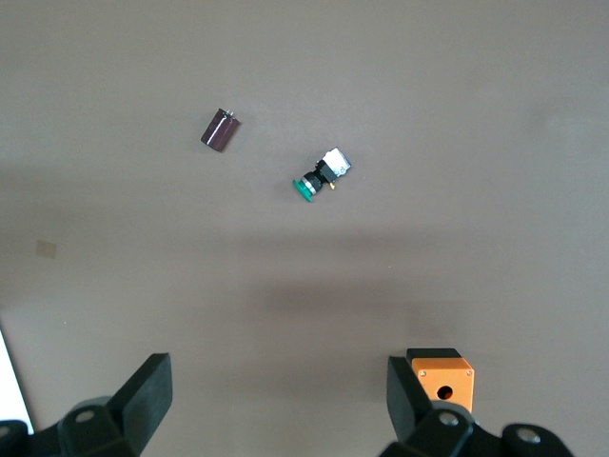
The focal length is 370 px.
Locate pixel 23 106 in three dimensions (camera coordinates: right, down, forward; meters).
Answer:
(-0.398, -0.174, 0.512)

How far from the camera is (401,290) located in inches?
21.50

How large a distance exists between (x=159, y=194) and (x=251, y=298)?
20.2 centimetres

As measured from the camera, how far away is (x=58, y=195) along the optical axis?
0.530 metres

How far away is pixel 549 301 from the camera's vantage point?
546mm

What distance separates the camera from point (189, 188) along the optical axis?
1.728ft

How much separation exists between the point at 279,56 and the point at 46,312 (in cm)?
51.4

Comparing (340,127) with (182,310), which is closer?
(340,127)

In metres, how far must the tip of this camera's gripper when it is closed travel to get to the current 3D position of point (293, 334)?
0.406

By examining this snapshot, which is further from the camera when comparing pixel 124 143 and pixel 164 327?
pixel 164 327

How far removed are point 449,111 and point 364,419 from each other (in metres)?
0.480

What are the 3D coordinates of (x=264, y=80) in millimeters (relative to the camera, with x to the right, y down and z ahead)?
(-59, -205, 503)

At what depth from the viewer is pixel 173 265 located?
1.782ft

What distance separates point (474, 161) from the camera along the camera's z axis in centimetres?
51.7

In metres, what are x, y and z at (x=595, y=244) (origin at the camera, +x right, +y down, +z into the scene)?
(0.421, 0.021, 0.533)

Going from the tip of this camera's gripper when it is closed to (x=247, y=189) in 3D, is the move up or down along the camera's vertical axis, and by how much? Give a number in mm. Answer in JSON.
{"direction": "up", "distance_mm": 117}

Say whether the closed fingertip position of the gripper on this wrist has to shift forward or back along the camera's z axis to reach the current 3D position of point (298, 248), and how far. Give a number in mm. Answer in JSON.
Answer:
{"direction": "forward", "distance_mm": 374}

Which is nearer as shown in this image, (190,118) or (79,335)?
(190,118)

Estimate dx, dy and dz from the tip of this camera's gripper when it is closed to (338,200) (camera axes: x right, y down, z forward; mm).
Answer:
(56, -102, 363)

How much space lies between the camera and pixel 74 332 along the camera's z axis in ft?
1.838

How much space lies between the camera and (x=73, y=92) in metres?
0.509

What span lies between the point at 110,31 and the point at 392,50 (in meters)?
0.384

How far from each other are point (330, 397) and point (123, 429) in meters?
0.509

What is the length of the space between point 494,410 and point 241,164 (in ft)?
1.783

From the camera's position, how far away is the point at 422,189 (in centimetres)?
52.4
